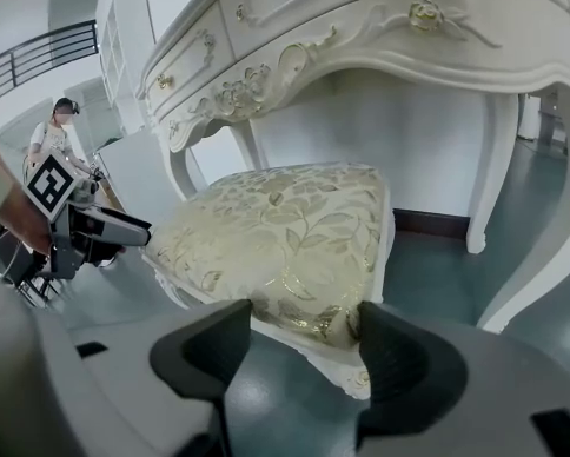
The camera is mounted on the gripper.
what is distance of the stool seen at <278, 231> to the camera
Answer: It's about 12.6 centimeters away.
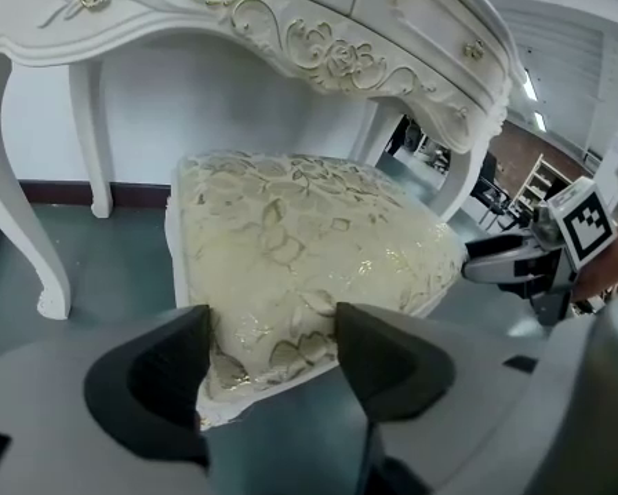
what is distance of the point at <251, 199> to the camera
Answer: It's about 12.4 centimeters away.
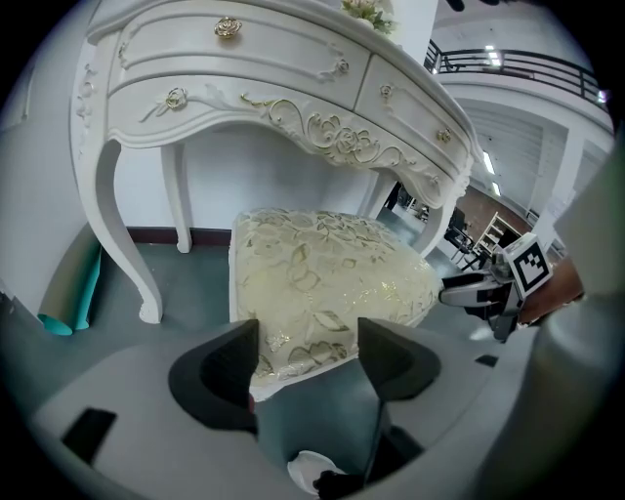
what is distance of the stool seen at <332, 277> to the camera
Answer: It's about 11.8 centimeters away.
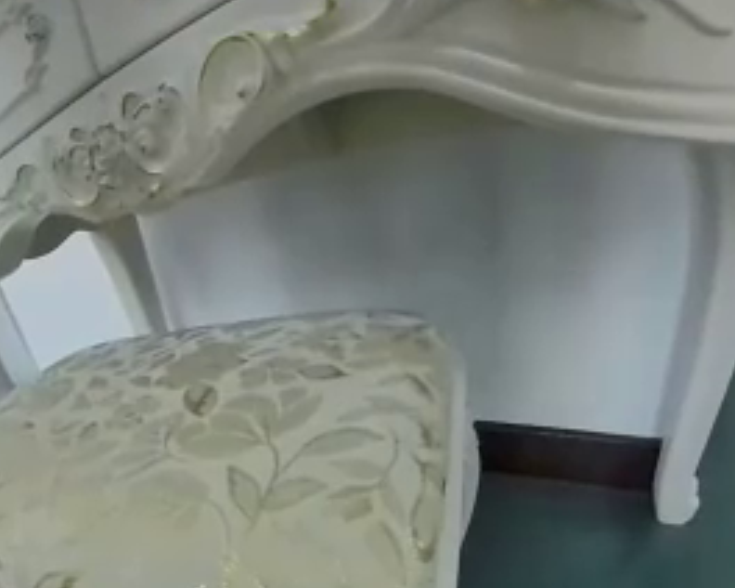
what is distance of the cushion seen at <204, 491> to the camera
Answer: It's about 10.1 centimeters away.
